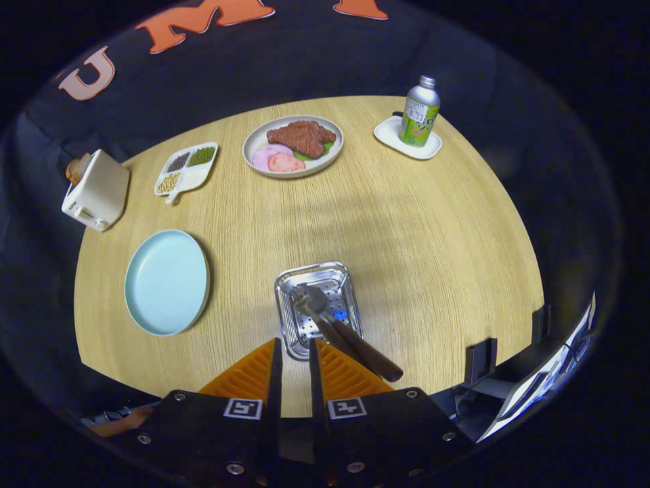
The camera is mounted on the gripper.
Looking through the camera, the blue plate at x=167, y=282 is about 31.9 centimeters away.
Looking through the camera, pixel x=427, y=373 is about 25.1 centimeters away.
Looking through the camera, the metal bottle at x=420, y=112 is about 31.2 centimeters away.
Looking through the camera, the table at x=432, y=258 is about 31.6 centimeters away.
Looking through the camera, the cutlery holder at x=345, y=295 is about 29.4 centimeters away.
Looking through the camera, pixel x=294, y=398 is about 24.3 centimeters away.
The z-distance from the camera to pixel x=158, y=137 is 56.6 centimeters.
